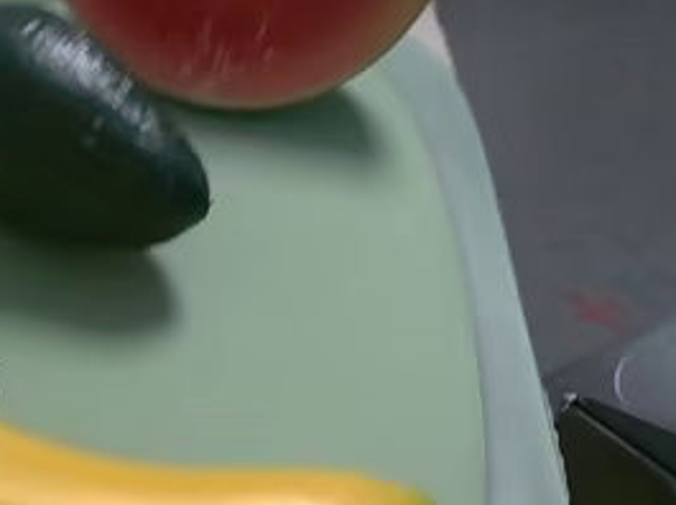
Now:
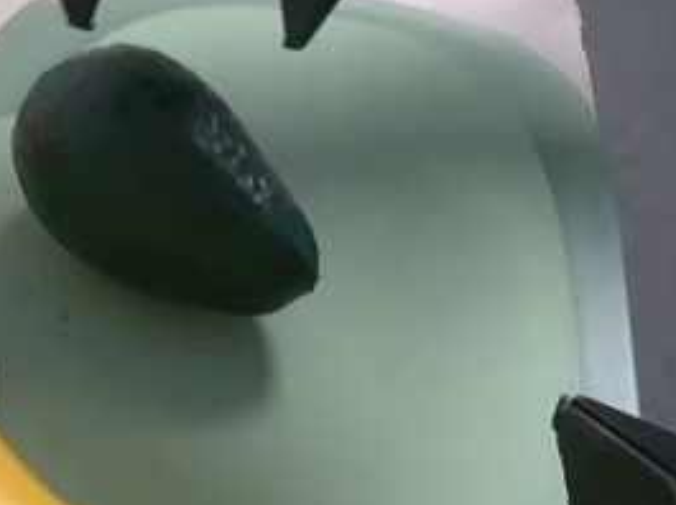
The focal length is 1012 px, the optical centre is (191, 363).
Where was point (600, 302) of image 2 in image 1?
[475, 227]
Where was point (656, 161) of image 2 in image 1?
[520, 194]
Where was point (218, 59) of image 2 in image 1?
hidden
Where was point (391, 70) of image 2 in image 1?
hidden
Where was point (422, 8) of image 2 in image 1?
out of view
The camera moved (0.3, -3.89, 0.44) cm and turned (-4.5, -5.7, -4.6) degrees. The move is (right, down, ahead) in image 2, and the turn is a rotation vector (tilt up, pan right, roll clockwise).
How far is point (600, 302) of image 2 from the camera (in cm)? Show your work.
Match in image 1: (475, 227)
Lens distortion: small
Corrected for the turn = (475, 227) rotated by (4.5, 5.7, 4.6) degrees = (606, 168)
Disparity in y = 168 − 302 = -134 px
Pixels from centre = 168 − 363 = -195 px
Depth = (focal length × move down − pixels from centre × move ahead) ÷ disparity = (1012 × (-3.89) − (-195) × 0.44) ÷ (-134) = (-3936.68 − (-85.8)) ÷ (-134) = -3850.88 ÷ (-134) = 28.7 cm
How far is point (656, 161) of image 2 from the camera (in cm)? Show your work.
Match in image 1: (520, 194)
Lens distortion: small
Corrected for the turn = (520, 194) rotated by (4.5, 5.7, 4.6) degrees = (658, 135)
Disparity in y = 135 − 161 = -26 px
Pixels from centre = 135 − 363 = -228 px
Depth = (focal length × move down − pixels from centre × move ahead) ÷ disparity = (1012 × (-3.89) − (-228) × 0.44) ÷ (-26) = (-3936.68 − (-100.32)) ÷ (-26) = -3836.36 ÷ (-26) = 147.6 cm
